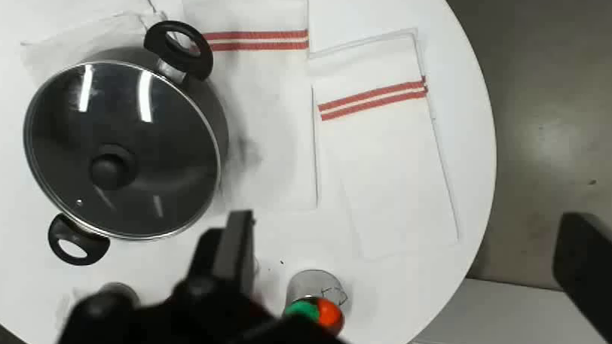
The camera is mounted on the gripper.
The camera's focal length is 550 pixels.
<question>Give the depth of the lid @ 146,128 relative to the camera. Don't guess: give 'absent' if it isn't shown.</question>
<answer>~65.1 centimetres</answer>
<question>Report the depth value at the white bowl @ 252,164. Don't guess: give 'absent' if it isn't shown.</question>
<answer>absent</answer>
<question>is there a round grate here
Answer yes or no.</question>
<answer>no</answer>
